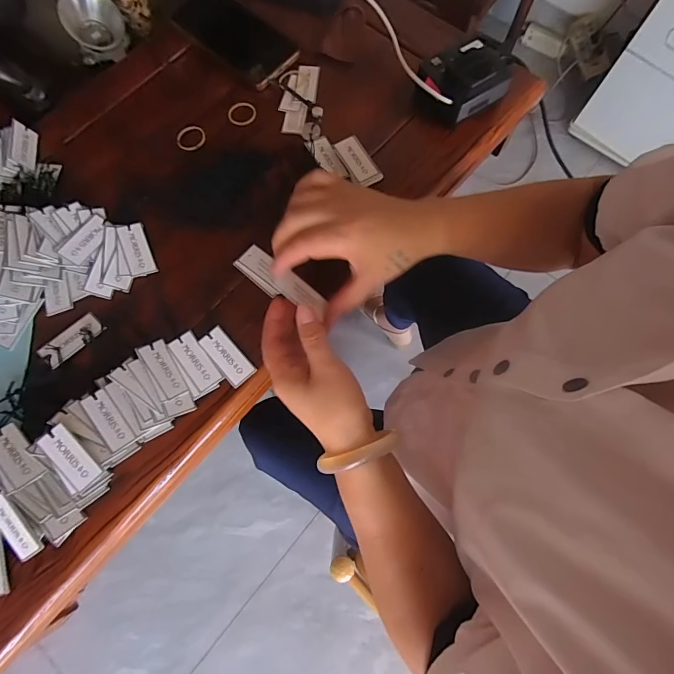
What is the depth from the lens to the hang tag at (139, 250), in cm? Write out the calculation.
Edges: (128, 225), (146, 276)
Physical span across the line of sight ≈ 5.5 cm
Span in the image = √((146 - 128)² + (276 - 225)²) = 54 px
Focal length ≈ 380 px
Distance from the camera = focal length × physical span / span in the image = 380 × 5.5 / 54 = 38.7 cm
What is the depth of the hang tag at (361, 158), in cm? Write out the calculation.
Edges: (341, 140), (372, 185)
Physical span across the line of sight ≈ 5.8 cm
Span in the image = √((372 - 341)² + (185 - 140)²) = 55 px
Distance from the camera = focal length × physical span / span in the image = 380 × 5.8 / 55 = 40.1 cm
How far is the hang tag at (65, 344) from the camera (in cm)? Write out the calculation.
Edges: (43, 361), (98, 320)
Physical span across the line of sight ≈ 6.6 cm
Span in the image = √((98 - 43)² + (361 - 320)²) = 69 px
Distance from the camera = focal length × physical span / span in the image = 380 × 6.6 / 69 = 36.3 cm
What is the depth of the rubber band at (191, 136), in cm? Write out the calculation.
Edges: (176, 138), (206, 138)
Physical span across the line of sight ≈ 3.5 cm
Span in the image = 206 - 176 = 30 px
Distance from the camera = focal length × physical span / span in the image = 380 × 3.5 / 30 = 44.3 cm
